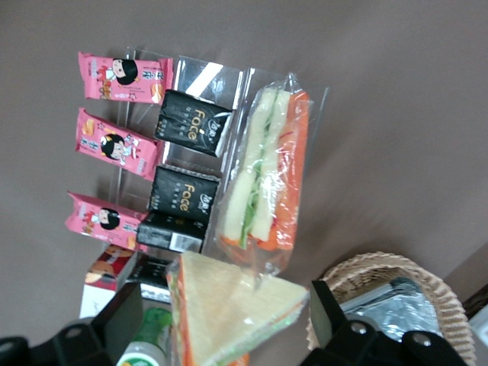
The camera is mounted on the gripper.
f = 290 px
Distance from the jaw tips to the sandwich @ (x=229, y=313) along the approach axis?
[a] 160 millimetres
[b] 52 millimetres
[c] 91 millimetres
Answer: c
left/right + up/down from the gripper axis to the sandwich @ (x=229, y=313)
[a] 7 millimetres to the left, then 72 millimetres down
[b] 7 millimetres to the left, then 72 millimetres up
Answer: a
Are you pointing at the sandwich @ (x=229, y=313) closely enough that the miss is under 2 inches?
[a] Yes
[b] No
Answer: b
